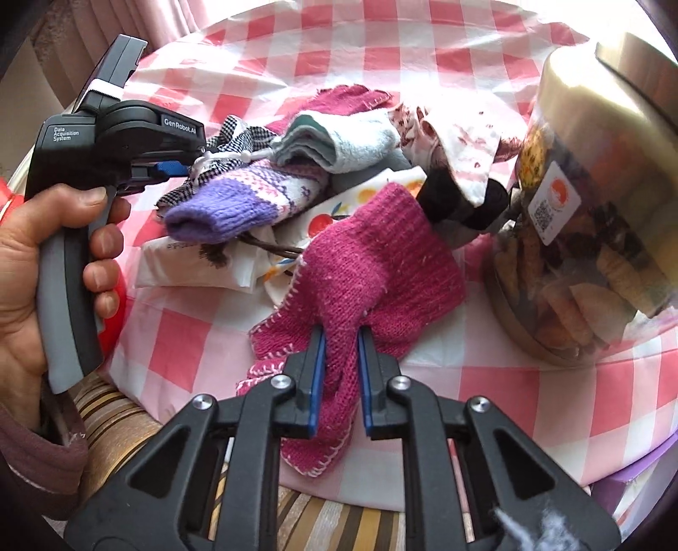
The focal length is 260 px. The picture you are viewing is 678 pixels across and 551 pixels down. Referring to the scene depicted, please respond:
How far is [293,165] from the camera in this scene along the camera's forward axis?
0.16m

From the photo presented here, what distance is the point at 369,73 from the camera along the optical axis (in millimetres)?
301

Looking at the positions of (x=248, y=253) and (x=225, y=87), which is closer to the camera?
(x=248, y=253)

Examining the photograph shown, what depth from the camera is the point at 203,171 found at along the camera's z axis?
145 millimetres

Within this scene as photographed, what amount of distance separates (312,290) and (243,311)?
0.208 ft

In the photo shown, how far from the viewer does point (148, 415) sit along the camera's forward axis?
0.418 feet

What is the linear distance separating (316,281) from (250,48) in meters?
0.47

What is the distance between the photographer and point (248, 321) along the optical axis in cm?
15.1

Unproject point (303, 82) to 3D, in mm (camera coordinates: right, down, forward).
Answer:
(-60, -274, 323)

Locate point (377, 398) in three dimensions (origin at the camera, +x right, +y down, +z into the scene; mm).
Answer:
(11, 42, 73)

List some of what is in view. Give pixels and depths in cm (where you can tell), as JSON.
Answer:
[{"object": "pink curtain", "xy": [140, 16]}, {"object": "magenta glove", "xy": [373, 271], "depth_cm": 12.0}]

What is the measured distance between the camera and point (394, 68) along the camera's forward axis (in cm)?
29.4

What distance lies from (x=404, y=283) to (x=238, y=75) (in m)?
0.40

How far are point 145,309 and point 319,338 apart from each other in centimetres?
16.7

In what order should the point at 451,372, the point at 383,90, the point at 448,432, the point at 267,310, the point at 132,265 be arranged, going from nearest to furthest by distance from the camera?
the point at 448,432 → the point at 451,372 → the point at 267,310 → the point at 132,265 → the point at 383,90

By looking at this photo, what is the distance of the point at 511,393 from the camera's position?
107mm

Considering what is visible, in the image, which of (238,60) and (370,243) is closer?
(370,243)

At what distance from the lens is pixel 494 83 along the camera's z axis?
0.26 metres
